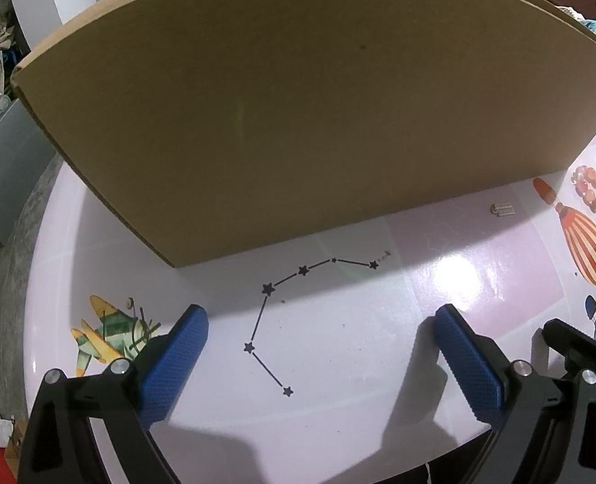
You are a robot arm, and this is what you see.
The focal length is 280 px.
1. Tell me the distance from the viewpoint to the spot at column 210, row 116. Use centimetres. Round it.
about 6 cm
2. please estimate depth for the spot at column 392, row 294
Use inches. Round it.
about 5 in
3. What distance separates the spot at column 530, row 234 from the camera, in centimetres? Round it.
about 12 cm
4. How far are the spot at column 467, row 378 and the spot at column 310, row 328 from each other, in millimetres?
about 65 mm
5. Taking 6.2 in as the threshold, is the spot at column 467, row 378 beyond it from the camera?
no
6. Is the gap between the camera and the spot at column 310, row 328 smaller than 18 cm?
yes
